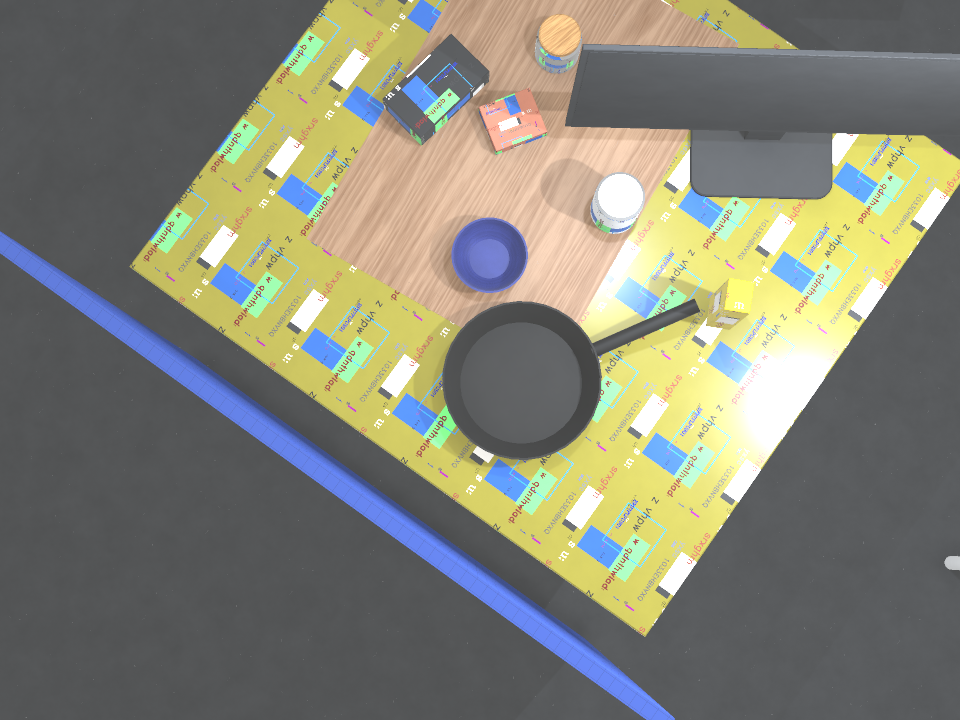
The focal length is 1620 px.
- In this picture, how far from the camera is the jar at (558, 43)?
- 243 centimetres
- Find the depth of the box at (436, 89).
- 246 centimetres
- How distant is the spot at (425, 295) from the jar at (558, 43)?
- 43 centimetres
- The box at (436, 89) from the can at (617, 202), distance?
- 33 centimetres
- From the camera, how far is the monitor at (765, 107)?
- 228 centimetres
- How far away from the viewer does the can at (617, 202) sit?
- 239 centimetres
